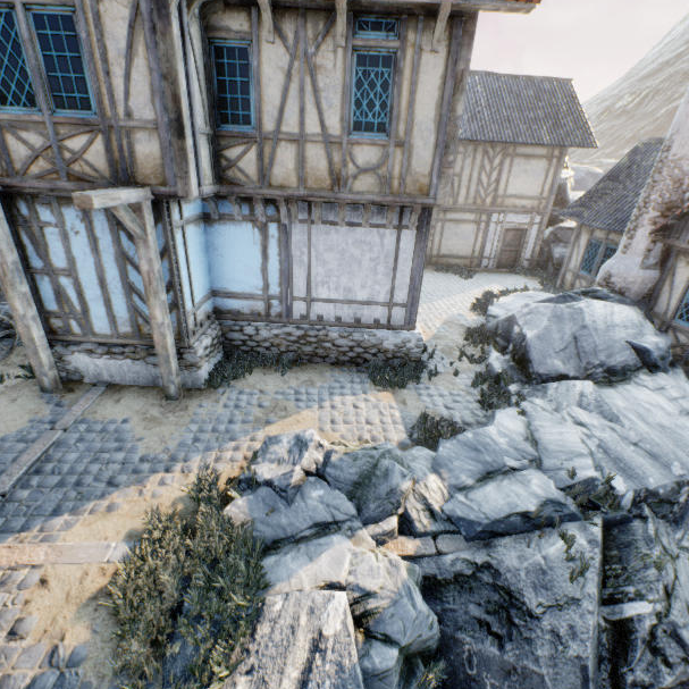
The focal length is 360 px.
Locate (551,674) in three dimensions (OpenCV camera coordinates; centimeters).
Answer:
(222, 354, 395)

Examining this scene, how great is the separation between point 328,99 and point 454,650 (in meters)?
8.44

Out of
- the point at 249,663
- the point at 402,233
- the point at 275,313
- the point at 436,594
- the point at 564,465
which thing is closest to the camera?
the point at 249,663

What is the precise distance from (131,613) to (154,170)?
6.15 m

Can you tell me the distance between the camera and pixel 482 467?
6038 mm

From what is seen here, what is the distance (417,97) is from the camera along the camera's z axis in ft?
20.9

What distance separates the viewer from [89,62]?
5285 mm

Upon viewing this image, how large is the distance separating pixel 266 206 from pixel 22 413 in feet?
20.7

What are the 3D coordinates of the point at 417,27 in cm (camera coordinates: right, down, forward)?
(120, -523, 593)

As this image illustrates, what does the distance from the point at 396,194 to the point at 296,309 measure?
3.50 m

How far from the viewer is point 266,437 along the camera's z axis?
6769 millimetres

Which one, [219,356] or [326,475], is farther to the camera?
[219,356]

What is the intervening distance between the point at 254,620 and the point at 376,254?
267 inches

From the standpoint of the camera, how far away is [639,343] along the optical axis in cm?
942

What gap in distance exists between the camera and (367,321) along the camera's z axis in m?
8.95

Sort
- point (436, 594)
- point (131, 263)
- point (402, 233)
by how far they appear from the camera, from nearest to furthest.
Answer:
point (436, 594) < point (131, 263) < point (402, 233)

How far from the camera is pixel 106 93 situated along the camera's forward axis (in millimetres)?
5485

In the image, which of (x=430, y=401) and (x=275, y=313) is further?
(x=275, y=313)

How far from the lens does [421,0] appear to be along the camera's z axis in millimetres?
5504

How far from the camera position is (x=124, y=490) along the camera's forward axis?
555 cm

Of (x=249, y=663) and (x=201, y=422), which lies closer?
(x=249, y=663)

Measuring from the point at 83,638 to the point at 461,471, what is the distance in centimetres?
520

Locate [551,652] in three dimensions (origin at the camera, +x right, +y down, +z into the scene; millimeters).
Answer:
(2276, 3389, 4058)
